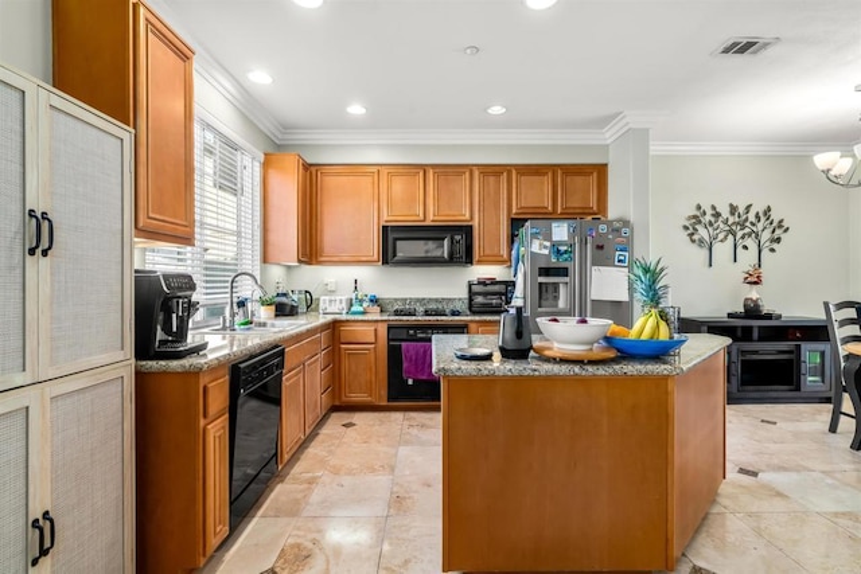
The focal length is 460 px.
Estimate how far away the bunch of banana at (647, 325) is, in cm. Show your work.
Edges: (628, 334), (671, 334)
Physical span: about 17.5 cm
Span in pixels = 671 - 628 = 43 px
Distance from the camera = focal length * physical span / span in pixels = 460 * 17.5 / 43 = 187.2 cm
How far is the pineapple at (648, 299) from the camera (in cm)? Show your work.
Edges: (651, 260), (650, 340)
Physical span: about 33.5 cm
Span in pixels = sqrt((651 - 650)^2 + (340 - 260)^2) = 80 px
Distance from the camera = focal length * physical span / span in pixels = 460 * 33.5 / 80 = 192.6 cm
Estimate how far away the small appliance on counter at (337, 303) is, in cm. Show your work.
Edges: (318, 304), (350, 304)
Physical span: about 31.5 cm
Span in pixels = 350 - 318 = 32 px
Distance from the camera = focal length * physical span / span in pixels = 460 * 31.5 / 32 = 452.8 cm
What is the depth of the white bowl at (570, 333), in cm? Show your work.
Edges: (536, 323), (612, 323)
Physical span: about 30.6 cm
Span in pixels = 612 - 536 = 76 px
Distance from the camera = focal length * physical span / span in pixels = 460 * 30.6 / 76 = 185.2 cm
